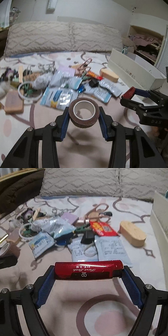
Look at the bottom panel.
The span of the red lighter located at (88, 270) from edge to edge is 0.8 inches.
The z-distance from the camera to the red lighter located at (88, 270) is 4.1 inches.
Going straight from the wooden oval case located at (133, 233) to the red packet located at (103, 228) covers 3.1 inches.
